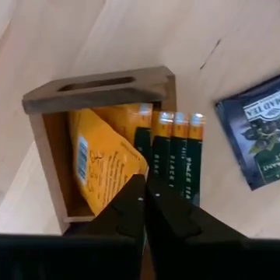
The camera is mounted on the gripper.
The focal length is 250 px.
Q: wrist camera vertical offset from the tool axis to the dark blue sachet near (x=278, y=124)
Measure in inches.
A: Moving 0.3 inches up aligns it.
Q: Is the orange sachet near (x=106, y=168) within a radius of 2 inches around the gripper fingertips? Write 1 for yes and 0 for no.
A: 1
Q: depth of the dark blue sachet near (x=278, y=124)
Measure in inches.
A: Around 6.8 inches.
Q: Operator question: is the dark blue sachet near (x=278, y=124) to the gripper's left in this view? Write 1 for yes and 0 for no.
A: 0
